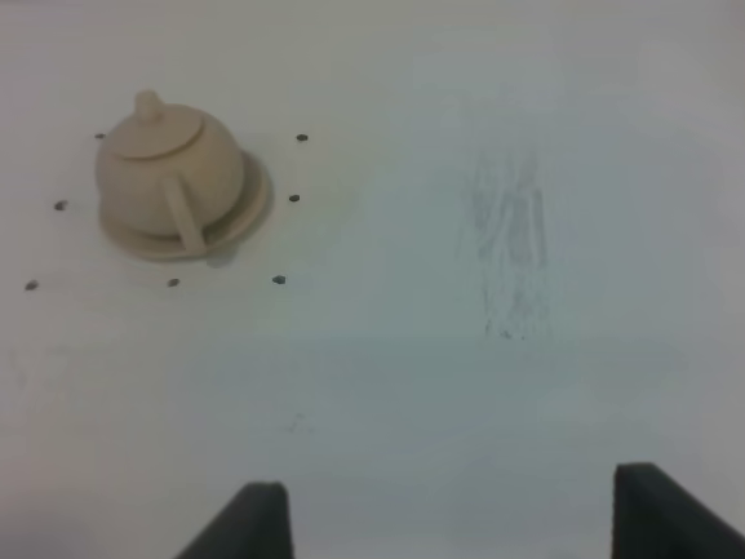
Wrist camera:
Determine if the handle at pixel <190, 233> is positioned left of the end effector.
Yes
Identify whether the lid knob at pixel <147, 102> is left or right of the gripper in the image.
Left
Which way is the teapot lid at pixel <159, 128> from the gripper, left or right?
Left
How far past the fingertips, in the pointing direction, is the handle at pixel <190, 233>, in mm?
About 348 mm
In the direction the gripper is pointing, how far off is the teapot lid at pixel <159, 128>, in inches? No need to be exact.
About 14 in
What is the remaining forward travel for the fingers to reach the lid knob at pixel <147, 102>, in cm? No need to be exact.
About 38 cm
